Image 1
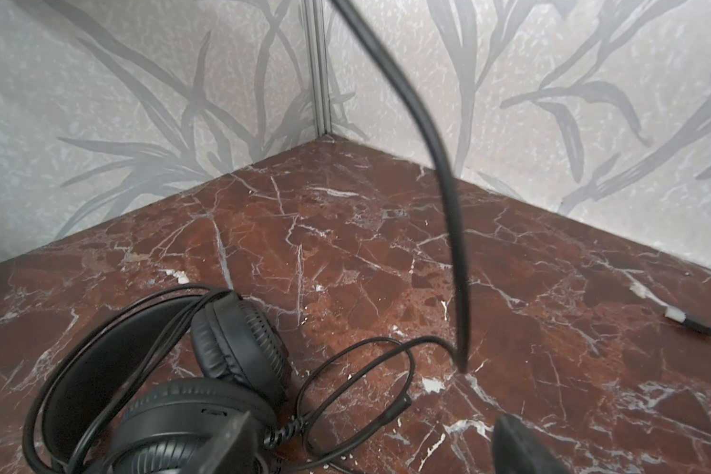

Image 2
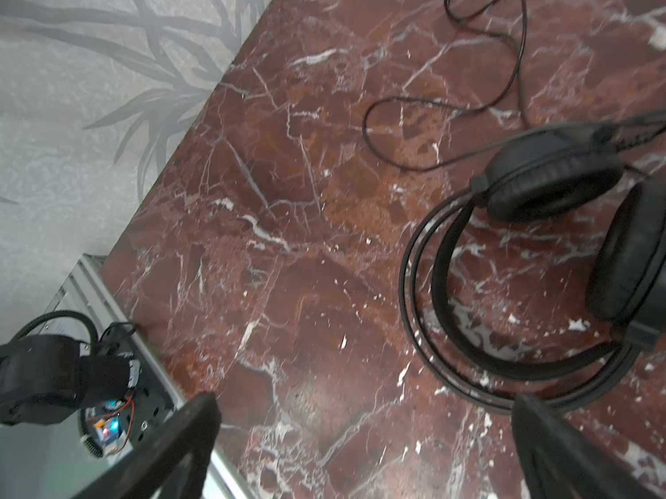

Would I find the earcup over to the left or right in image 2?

Right.

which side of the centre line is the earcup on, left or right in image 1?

Left.

